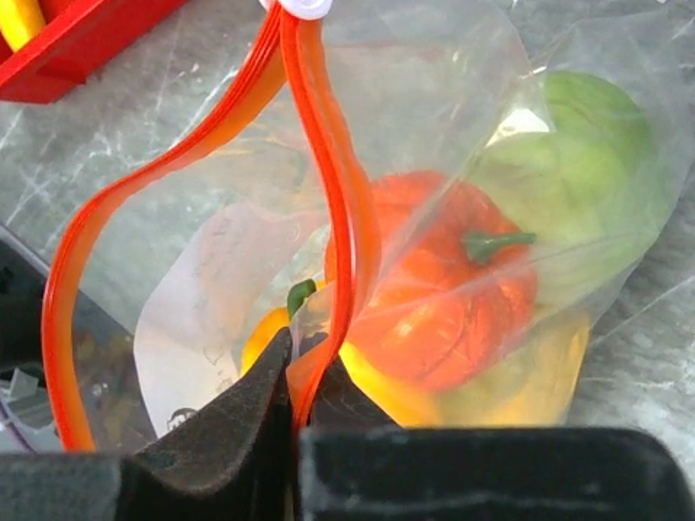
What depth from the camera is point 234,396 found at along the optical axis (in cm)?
10.1

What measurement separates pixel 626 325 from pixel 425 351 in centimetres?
17.5

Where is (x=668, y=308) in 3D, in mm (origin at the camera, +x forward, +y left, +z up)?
(330, -166, -25)

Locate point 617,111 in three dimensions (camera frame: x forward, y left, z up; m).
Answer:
(0.295, -0.125, 0.069)

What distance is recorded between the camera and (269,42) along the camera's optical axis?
122 millimetres

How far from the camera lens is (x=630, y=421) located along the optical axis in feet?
1.119

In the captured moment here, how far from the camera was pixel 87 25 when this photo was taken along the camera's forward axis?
0.409 m

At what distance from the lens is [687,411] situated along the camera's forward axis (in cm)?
32.9

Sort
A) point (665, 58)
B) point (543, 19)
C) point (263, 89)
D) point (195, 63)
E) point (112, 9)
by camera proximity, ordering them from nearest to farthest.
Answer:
point (263, 89) < point (665, 58) < point (543, 19) < point (112, 9) < point (195, 63)

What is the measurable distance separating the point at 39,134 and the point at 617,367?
1.576 feet

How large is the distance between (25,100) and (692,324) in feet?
1.618

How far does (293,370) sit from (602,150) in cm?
21.1

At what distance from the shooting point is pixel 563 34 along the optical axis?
34.3 cm

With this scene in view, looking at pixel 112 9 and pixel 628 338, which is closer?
pixel 628 338

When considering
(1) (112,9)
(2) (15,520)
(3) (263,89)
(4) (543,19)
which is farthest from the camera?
(1) (112,9)

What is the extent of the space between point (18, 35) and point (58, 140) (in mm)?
85

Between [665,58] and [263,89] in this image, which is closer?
[263,89]

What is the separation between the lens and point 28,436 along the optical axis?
21.86 inches

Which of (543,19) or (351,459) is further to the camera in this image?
(543,19)

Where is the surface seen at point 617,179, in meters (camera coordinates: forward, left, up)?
(0.279, -0.118, 0.036)

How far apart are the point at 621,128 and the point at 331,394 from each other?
0.787 feet

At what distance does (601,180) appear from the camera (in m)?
0.271

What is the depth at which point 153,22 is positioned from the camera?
45.9cm
